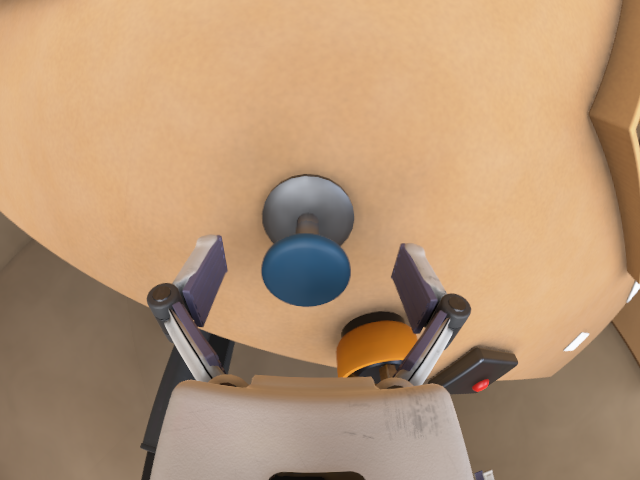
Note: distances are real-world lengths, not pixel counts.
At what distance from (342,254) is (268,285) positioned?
0.043 m

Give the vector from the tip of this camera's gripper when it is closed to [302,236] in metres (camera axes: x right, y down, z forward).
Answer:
(-0.003, -0.011, -0.017)

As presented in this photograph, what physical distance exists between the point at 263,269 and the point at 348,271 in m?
0.044

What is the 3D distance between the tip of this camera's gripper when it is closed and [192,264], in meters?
0.062

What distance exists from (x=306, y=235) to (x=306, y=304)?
0.143ft

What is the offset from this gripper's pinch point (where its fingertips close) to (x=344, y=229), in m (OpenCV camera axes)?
(0.023, -0.017, 0.047)

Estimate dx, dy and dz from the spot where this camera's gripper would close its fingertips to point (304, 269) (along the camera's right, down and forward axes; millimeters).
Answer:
(-3, 6, -11)

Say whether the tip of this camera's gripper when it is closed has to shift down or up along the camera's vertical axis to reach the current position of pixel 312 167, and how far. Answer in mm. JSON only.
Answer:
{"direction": "up", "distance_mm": 58}

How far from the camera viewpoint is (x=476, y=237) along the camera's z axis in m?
0.200

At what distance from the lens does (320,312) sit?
247mm

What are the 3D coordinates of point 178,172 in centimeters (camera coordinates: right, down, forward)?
(-10.6, -5.1, 16.2)

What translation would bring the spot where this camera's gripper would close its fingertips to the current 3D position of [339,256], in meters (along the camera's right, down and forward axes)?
(0.015, -0.001, -0.014)

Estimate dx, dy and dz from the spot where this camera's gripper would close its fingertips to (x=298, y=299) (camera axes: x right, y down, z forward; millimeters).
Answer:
(-7, 24, 1)

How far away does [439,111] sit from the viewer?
0.142m

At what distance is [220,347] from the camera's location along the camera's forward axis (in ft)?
2.497

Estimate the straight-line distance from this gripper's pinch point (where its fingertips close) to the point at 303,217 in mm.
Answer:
42

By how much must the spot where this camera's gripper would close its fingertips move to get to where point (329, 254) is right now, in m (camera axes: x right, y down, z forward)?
(0.010, -0.002, -0.016)

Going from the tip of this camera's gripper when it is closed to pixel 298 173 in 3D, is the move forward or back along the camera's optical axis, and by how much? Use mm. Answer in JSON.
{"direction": "forward", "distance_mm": 31}

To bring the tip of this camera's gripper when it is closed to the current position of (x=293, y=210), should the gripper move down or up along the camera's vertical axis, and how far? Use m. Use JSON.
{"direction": "up", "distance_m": 0.030}

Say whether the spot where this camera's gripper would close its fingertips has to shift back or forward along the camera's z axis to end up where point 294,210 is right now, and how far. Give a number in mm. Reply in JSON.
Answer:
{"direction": "forward", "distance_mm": 37}
